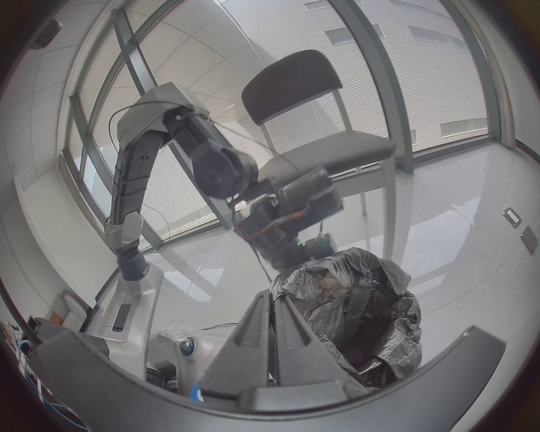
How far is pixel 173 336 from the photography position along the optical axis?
11.56 inches

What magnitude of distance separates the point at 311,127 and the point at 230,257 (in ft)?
3.29

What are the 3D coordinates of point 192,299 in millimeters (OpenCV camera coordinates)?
(-454, 501, 739)

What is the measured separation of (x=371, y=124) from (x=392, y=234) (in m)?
0.89

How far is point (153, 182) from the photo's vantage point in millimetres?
1256

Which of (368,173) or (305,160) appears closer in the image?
(368,173)

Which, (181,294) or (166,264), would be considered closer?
(181,294)

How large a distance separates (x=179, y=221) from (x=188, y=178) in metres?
0.62

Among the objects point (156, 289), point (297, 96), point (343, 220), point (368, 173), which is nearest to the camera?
point (368, 173)

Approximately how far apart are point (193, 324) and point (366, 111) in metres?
1.64

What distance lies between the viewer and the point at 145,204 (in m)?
1.46

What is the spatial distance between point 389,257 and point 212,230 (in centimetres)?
139.1

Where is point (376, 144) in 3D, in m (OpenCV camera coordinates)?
(0.210, -0.139, 0.222)

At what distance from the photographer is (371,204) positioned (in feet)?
2.32

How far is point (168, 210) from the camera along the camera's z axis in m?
1.44

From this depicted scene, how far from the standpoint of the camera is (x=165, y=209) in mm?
1435

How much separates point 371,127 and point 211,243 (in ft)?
4.97

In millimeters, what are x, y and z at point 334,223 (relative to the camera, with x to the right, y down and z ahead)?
(358, 37, 745)

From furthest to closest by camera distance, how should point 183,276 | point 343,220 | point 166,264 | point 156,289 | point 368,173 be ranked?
point 166,264
point 183,276
point 343,220
point 156,289
point 368,173

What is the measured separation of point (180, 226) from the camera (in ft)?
5.07

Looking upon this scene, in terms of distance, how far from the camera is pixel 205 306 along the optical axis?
0.66 meters

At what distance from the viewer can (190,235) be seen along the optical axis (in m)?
1.52
